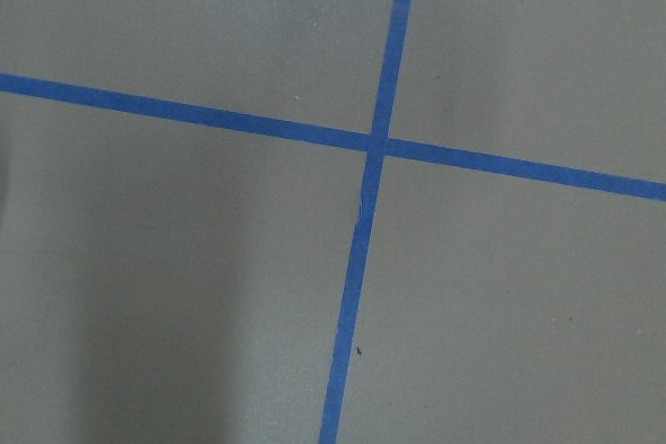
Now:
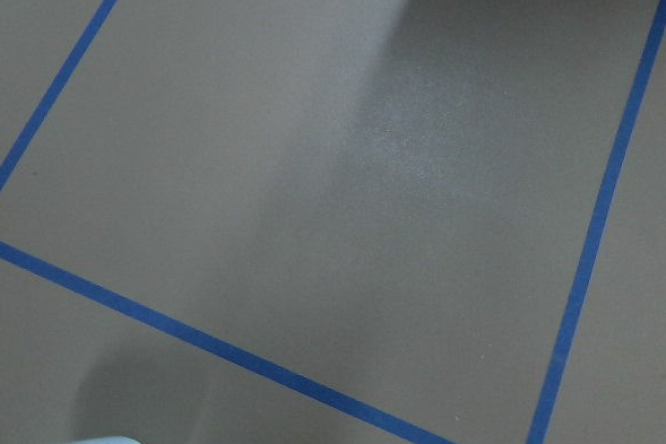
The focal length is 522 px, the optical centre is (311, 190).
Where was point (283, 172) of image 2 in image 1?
out of view
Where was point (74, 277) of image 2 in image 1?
out of view
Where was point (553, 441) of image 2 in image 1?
[404, 95]
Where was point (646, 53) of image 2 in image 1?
out of view
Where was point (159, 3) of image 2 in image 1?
out of view
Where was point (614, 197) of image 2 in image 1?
out of view
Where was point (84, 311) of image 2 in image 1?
out of view
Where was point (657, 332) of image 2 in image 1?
out of view
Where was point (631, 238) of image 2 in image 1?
out of view
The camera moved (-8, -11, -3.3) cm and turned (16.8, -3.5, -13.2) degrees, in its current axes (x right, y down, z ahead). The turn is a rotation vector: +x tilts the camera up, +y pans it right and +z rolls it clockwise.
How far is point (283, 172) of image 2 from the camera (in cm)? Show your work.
Match in image 1: out of view, so can't triangulate
Depth ≈ 37.0 cm
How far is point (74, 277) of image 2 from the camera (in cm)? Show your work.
Match in image 1: out of view, so can't triangulate
Depth ≈ 35.1 cm
